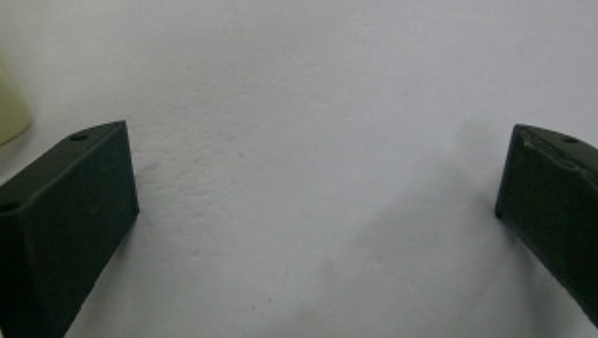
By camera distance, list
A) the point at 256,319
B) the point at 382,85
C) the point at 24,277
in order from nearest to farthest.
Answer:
1. the point at 24,277
2. the point at 256,319
3. the point at 382,85

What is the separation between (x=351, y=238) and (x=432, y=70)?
0.056 m

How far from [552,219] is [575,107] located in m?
0.060

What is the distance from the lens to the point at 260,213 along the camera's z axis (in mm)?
102

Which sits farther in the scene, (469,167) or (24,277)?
(469,167)

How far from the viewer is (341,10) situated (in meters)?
0.129

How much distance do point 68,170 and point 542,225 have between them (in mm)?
85

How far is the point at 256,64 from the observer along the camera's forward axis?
0.119 metres

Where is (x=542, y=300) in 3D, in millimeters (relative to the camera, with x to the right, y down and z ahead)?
(56, 30, 97)

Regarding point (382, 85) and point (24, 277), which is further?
point (382, 85)

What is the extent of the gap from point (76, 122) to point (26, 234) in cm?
5.6

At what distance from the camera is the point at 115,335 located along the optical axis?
0.295 feet

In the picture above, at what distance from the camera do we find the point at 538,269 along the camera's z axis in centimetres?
10.0

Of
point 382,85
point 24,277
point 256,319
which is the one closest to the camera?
point 24,277

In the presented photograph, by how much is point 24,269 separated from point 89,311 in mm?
35

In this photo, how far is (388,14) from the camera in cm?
12.9

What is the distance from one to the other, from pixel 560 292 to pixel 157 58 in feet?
0.390

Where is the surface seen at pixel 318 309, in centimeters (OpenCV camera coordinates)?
(0.4, 3.1, 9.4)

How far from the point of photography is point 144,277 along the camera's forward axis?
0.095m

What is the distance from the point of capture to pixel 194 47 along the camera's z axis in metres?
0.121

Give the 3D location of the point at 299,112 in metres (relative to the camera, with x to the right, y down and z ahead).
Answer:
(0.000, -0.015, 0.114)

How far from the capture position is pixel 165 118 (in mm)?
111

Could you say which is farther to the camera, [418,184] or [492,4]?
[492,4]
